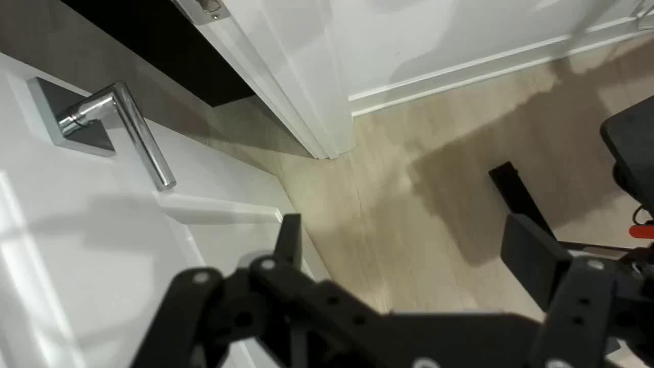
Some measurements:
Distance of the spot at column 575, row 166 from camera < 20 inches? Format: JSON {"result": false}
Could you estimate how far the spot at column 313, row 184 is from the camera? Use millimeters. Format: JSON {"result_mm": 1262}
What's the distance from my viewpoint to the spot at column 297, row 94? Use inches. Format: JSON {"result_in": 22.3}
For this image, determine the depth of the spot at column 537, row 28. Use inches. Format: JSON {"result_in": 40.2}
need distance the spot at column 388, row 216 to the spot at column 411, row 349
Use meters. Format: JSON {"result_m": 1.168}
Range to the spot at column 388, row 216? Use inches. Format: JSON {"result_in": 48.3}
